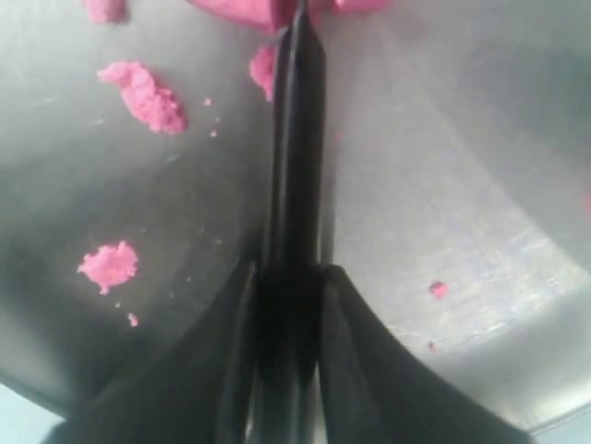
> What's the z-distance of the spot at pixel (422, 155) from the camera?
11.5 cm
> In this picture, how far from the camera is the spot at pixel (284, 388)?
10.8 cm
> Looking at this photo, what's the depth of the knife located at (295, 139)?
10.4 cm
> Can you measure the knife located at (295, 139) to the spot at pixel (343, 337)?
4.5 cm
